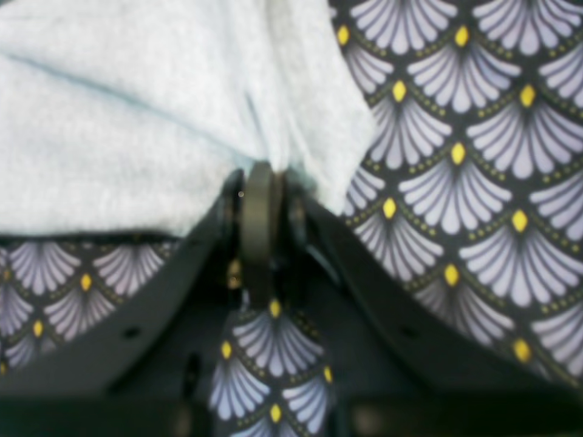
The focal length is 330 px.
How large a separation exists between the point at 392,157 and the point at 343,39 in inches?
1.77

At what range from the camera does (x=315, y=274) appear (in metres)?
0.085

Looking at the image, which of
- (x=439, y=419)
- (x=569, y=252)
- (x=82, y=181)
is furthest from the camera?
(x=82, y=181)

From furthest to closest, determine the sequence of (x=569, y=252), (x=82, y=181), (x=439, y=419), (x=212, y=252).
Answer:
(x=82, y=181)
(x=569, y=252)
(x=212, y=252)
(x=439, y=419)

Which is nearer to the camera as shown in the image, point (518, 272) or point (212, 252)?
point (212, 252)

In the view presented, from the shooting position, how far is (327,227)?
0.088 metres

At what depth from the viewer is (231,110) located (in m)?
0.116

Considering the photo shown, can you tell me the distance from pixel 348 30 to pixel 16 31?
138 millimetres

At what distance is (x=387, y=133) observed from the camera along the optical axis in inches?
4.49

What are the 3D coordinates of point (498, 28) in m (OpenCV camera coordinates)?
(0.066, -0.061, 0.109)

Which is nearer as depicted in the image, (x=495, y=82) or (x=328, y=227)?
(x=328, y=227)

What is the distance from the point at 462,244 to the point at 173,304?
0.091 meters

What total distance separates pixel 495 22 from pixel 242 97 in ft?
0.279

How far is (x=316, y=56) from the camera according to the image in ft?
0.378

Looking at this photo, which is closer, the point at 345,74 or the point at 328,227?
the point at 328,227

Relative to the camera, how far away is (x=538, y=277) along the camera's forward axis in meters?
0.107

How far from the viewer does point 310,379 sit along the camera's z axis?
0.389 feet

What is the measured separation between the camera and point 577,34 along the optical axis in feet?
0.345

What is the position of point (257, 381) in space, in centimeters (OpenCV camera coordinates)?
(-1.3, 6.0, 12.2)

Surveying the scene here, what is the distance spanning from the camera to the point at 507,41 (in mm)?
109

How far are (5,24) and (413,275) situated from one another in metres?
0.193

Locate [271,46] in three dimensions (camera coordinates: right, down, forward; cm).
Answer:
(-0.7, -5.9, 11.4)

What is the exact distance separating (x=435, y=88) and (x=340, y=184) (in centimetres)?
4.4
